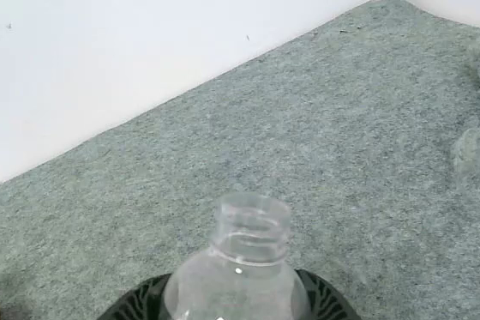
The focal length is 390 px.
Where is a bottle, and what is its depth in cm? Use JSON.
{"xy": [235, 309], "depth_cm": 11.2}
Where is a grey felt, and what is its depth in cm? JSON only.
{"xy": [364, 126], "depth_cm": 29.0}
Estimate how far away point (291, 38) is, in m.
0.401
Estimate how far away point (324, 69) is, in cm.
34.7
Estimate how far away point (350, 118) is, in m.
0.300
